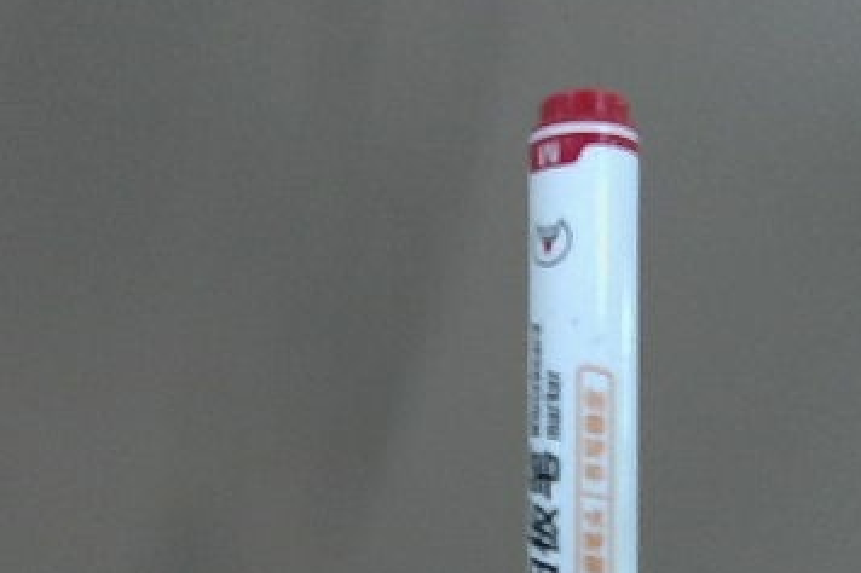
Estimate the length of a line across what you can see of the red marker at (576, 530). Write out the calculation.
Physical size ≈ 1.4 cm
Edges: (527, 531), (638, 530)
Size in pixels = √((638 − 527)² + (531 − 530)²) = 111 px
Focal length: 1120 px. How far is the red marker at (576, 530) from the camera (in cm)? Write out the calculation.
Depth = focal length × physical size / size in pixels = 1120 × 1.4 / 111 = 14.1 cm
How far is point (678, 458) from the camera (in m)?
0.284
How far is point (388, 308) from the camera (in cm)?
28.3
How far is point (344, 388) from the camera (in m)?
0.280
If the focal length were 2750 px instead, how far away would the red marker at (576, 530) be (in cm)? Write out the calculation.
Depth = focal length × physical size / size in pixels = 2750 × 1.4 / 111 = 34.7 cm
